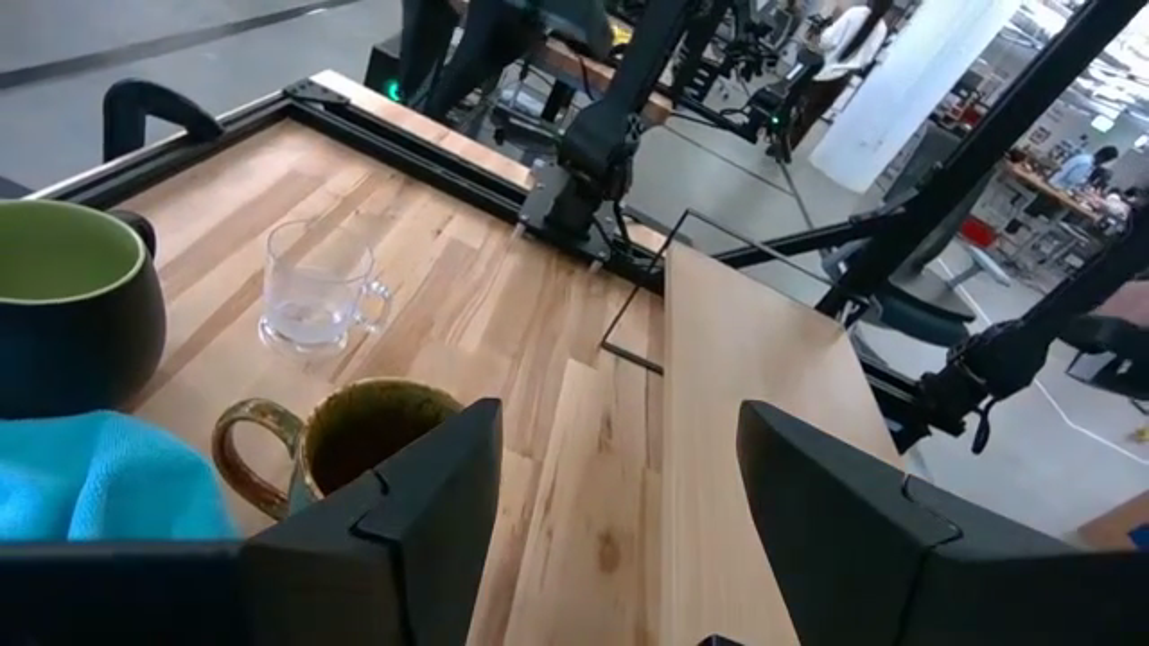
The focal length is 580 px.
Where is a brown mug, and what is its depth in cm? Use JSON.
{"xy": [377, 413], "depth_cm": 33.0}
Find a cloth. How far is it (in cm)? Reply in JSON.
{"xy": [105, 481], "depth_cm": 28.7}
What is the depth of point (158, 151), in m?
0.522
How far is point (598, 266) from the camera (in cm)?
74.8
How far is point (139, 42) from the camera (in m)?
2.360
